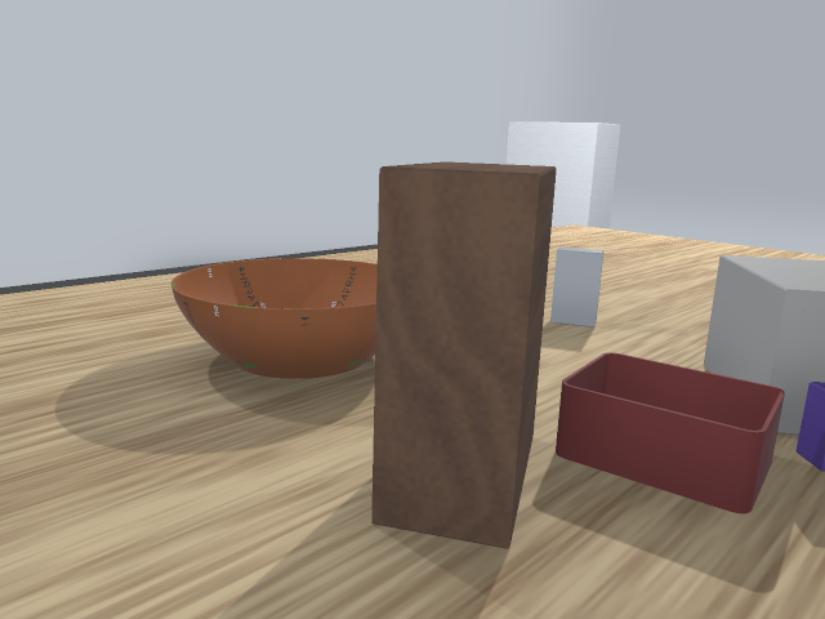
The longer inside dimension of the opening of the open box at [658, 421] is 8.0 centimetres.
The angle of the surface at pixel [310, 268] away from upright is 16°.
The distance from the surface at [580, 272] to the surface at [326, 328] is 24.3 centimetres.
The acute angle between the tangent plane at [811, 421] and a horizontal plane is 90°.
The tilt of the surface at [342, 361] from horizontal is 47°.
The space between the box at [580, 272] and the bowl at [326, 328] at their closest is 13.4 centimetres.
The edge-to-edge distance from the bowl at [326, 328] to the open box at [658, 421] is 11.1 centimetres.
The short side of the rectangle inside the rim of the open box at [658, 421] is 6.0 centimetres.
